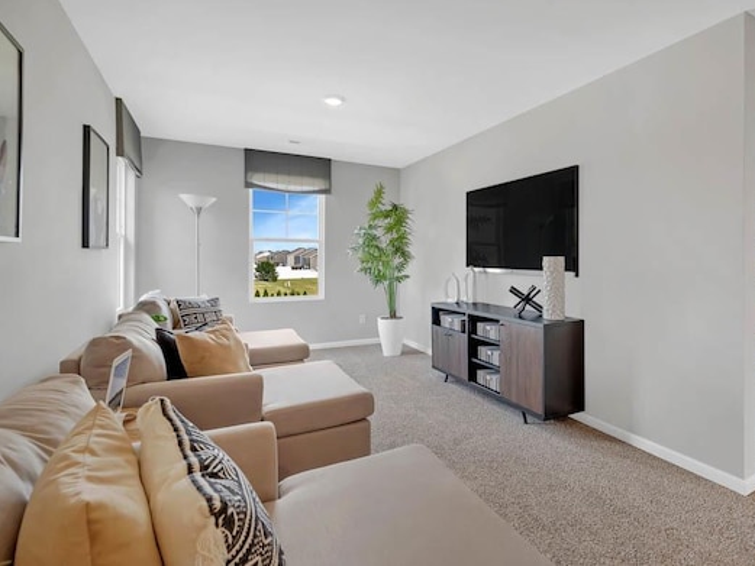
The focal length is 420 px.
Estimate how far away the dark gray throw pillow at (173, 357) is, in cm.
217.6
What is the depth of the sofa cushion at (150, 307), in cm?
313.6
